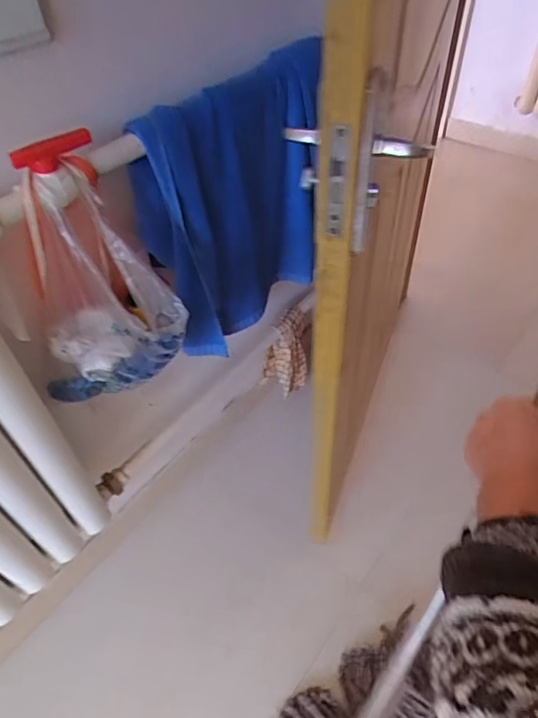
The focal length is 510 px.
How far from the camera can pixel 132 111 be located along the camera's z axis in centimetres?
96.6

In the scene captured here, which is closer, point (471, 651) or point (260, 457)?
point (471, 651)

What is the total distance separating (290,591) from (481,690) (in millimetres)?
1223

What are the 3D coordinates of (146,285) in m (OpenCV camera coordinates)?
(-0.167, -0.100, 0.700)

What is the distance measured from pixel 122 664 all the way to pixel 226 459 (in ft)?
1.730

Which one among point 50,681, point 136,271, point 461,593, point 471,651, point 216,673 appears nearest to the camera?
point 471,651

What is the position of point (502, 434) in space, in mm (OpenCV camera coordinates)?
(206, 66, 451)

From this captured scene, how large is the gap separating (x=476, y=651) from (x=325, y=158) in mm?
416

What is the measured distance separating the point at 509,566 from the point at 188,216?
0.633 meters

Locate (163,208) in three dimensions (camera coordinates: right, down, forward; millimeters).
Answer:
(-158, -225, 767)

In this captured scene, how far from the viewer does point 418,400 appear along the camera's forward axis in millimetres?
1591

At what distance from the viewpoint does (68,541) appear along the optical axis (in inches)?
36.03

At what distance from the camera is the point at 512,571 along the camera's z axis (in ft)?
1.066

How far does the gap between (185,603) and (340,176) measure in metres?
1.171

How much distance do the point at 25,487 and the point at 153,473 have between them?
496 mm

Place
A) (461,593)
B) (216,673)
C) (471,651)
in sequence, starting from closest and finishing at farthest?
(471,651) < (461,593) < (216,673)

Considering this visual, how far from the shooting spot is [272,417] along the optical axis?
140.6 cm

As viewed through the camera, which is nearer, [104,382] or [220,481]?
[104,382]

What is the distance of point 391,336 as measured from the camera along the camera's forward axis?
1517 millimetres

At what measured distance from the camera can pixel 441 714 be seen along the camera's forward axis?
27.2 centimetres

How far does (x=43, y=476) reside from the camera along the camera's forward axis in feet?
2.647

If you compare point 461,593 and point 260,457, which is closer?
point 461,593

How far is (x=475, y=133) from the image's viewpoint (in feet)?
7.050
